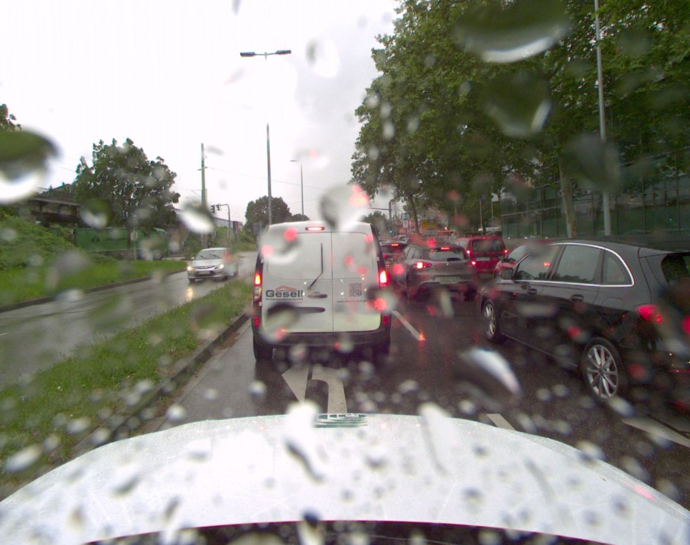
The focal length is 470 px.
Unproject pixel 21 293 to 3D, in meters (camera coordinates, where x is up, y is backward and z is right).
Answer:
(-0.68, -15.08, -10.79)

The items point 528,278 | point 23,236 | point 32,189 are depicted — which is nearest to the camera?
point 528,278

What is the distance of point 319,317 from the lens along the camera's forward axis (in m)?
5.58

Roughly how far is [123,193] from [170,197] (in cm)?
327

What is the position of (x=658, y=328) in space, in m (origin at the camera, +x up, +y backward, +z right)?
(-0.42, -3.87, 2.46)

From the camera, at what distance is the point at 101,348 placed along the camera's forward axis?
18.1 feet

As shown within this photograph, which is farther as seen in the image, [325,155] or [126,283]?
[126,283]

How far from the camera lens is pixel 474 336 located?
38.0 feet

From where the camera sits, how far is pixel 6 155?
59.8 ft

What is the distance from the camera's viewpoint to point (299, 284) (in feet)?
18.4

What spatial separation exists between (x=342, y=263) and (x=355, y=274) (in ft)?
0.72

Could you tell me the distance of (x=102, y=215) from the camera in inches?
1151

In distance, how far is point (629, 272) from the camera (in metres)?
4.08

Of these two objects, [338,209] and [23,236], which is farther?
[23,236]

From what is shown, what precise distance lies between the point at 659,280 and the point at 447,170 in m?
29.9

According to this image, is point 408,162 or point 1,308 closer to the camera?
point 1,308

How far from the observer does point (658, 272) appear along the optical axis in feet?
13.0

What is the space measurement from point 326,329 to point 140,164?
29.9 meters

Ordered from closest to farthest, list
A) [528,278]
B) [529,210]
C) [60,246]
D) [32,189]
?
[528,278]
[32,189]
[60,246]
[529,210]

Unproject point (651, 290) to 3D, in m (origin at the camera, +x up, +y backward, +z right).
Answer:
(-0.13, -3.92, 2.45)

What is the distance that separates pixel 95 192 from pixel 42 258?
225 inches

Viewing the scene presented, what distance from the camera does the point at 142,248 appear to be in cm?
5133

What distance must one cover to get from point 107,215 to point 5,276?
9.80 metres
